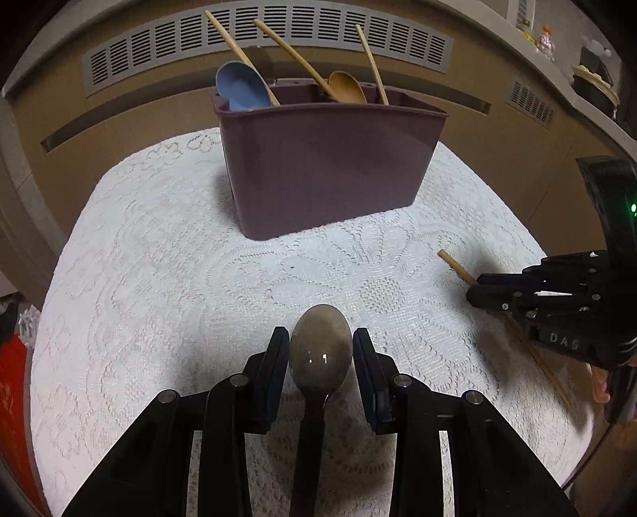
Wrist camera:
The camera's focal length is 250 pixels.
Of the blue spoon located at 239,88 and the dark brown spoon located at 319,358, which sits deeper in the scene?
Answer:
The blue spoon.
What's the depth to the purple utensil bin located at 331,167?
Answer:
16.5 centimetres.
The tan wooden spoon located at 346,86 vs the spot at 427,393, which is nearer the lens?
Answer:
The spot at 427,393.
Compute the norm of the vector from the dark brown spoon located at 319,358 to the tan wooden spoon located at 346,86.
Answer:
21.6 centimetres.
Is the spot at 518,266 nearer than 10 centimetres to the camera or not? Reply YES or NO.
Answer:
NO.
